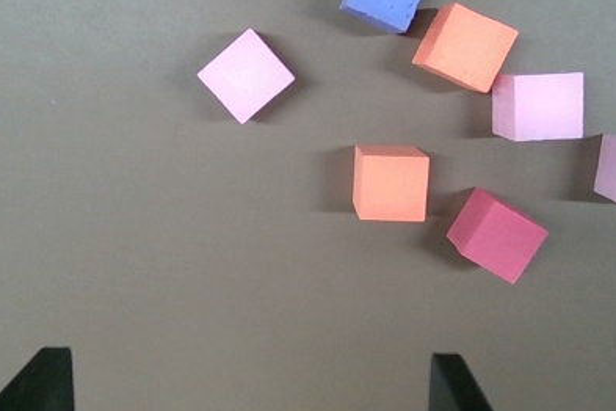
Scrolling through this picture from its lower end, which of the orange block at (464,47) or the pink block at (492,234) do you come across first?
The pink block
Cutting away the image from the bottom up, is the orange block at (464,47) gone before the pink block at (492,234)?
No
